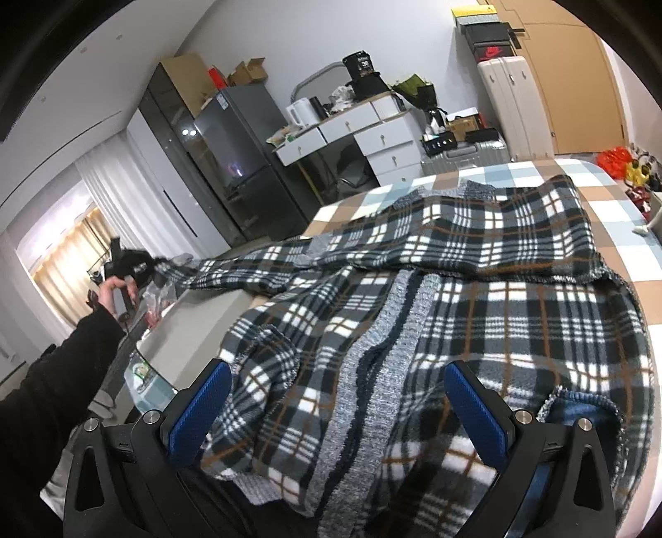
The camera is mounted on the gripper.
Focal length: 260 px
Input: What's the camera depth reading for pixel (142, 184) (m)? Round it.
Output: 2.2m
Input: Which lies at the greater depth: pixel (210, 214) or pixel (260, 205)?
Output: pixel (210, 214)
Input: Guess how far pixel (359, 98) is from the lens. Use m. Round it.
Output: 1.2m
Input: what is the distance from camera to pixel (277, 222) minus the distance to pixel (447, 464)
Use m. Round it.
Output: 1.9m
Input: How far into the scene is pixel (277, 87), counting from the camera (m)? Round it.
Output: 1.6m
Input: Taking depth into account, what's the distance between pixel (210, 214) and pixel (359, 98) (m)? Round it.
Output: 1.9m
